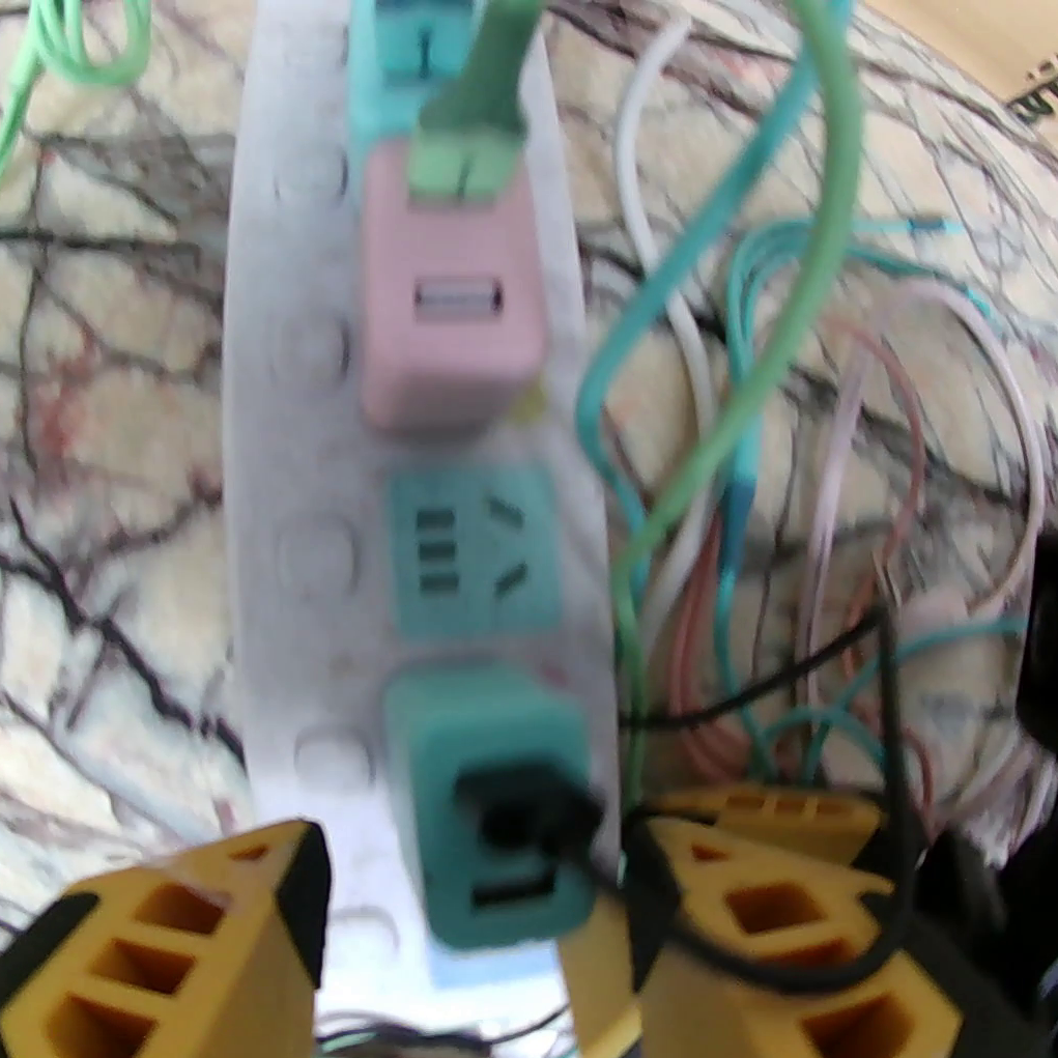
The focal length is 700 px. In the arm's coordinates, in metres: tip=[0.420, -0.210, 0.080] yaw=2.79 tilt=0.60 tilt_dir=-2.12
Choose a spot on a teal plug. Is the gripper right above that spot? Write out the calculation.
Teal plug: at (490, 819)
Where the gripper would land: (447, 829)
Offset right in the picture ≈ 0.003 m
Offset up in the picture ≈ 0.006 m
Picture right, in the arm's axes = (cos(yaw), sin(yaw)) = (cos(2.79), sin(2.79)) = (-0.939, 0.344)
Picture up, in the arm's axes = (-sin(yaw), cos(yaw)) = (-0.344, -0.939)
Move = offset right × picture right + offset up × picture up = 0.003 × (-0.939, 0.344) + 0.006 × (-0.344, -0.939) = (-0.005, -0.005) m
Target = tip + move = (0.420, -0.210) + (-0.005, -0.005) = (0.415, -0.215) m
Distance to move = √((-0.005)² + (-0.005)²) = 0.007 m
Lined up (within 0.02 m)? 0.007 < 0.02, so yes
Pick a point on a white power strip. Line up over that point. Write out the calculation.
White power strip: at (293, 415)
Where the gripper would land: (447, 829)
Offset right in the picture ≈ -0.025 m
Offset up in the picture ≈ 0.069 m
Picture right, in the arm's axes = (cos(yaw), sin(yaw)) = (cos(2.79), sin(2.79)) = (-0.939, 0.344)
Picture up, in the arm's axes = (-sin(yaw), cos(yaw)) = (-0.344, -0.939)
Move = offset right × picture right + offset up × picture up = -0.025 × (-0.939, 0.344) + 0.069 × (-0.344, -0.939) = (0.000, -0.073) m
Target = tip + move = (0.420, -0.210) + (0.000, -0.073) = (0.420, -0.283) m
Distance to move = √(0.000² + (-0.073)²) = 0.073 m
Lined up already (within 0.02 m)? 0.073 ≥ 0.02, so no
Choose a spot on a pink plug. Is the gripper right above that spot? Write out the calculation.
Pink plug: at (449, 301)
Where the gripper would land: (447, 829)
Offset right in the picture ≈ -0.001 m
Offset up in the picture ≈ 0.074 m
Picture right, in the arm's axes = (cos(yaw), sin(yaw)) = (cos(2.79), sin(2.79)) = (-0.939, 0.344)
Picture up, in the arm's axes = (-sin(yaw), cos(yaw)) = (-0.344, -0.939)
Move = offset right × picture right + offset up × picture up = -0.001 × (-0.939, 0.344) + 0.074 × (-0.344, -0.939) = (-0.025, -0.070) m
Target = tip + move = (0.420, -0.210) + (-0.025, -0.070) = (0.395, -0.280) m
Distance to move = √((-0.025)² + (-0.070)²) = 0.074 m
Lined up (within 0.02 m)? 0.074 ≥ 0.02, so no
